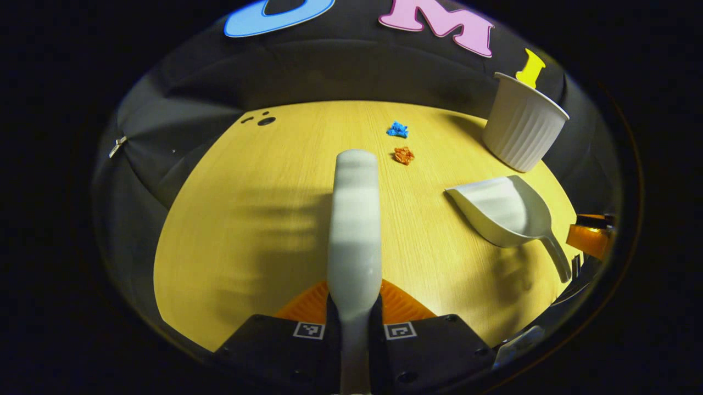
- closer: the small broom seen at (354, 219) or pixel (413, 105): the small broom seen at (354, 219)
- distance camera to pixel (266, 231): 21.2 cm
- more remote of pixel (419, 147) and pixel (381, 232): pixel (419, 147)
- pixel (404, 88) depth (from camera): 42.8 cm
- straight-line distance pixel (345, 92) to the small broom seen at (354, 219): 52.7 cm
